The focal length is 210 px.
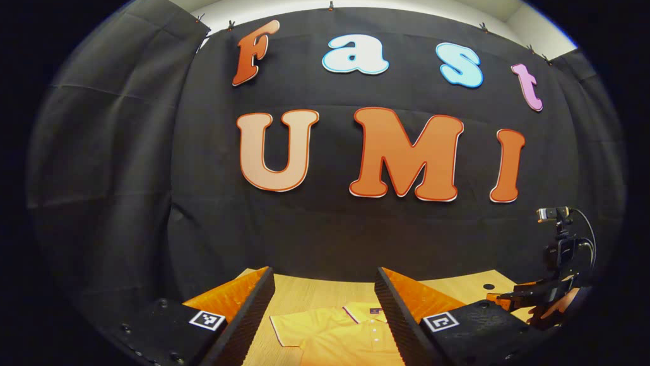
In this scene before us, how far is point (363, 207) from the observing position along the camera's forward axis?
0.61m

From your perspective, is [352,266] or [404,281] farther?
[352,266]

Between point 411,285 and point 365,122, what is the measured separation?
1.784 feet

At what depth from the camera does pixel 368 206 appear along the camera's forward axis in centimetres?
60.8

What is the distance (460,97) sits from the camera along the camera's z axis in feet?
1.68

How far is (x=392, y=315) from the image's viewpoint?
0.09m

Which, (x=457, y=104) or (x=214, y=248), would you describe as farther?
(x=214, y=248)

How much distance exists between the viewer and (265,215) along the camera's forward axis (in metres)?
0.67

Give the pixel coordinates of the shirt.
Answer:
(341, 356)

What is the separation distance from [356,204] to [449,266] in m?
0.46

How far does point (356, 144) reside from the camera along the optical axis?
1.921 feet

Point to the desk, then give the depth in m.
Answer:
(300, 287), 0.641 m

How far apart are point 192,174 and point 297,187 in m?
0.40

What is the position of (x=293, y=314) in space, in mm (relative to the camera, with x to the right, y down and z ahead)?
(-94, 435, 466)

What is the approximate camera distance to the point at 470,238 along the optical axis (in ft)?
1.83

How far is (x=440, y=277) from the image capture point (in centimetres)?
60.8

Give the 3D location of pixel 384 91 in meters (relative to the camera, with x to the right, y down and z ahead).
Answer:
(0.187, -0.332, 0.563)

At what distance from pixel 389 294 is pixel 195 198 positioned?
73.5 centimetres
